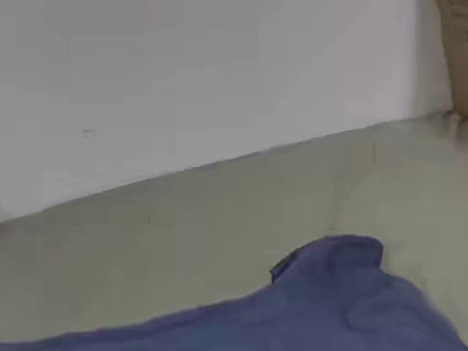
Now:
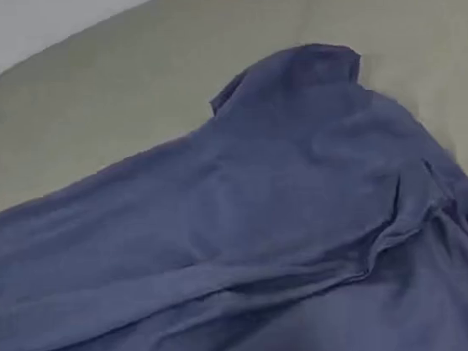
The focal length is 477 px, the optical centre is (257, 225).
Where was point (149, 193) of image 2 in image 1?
[211, 340]
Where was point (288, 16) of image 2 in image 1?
[324, 203]
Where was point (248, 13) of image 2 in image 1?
[289, 195]
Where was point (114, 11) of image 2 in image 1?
[164, 170]
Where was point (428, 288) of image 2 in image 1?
out of view
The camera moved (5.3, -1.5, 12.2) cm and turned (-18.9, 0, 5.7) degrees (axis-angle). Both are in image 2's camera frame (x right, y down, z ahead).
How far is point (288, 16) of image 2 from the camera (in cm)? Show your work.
In image 1: (324, 203)
Lens distortion: too large to triangulate
Estimated depth ≈ 62.1 cm
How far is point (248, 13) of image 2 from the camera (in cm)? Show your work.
In image 1: (289, 195)
Lens distortion: too large to triangulate
Estimated depth ≈ 68.4 cm
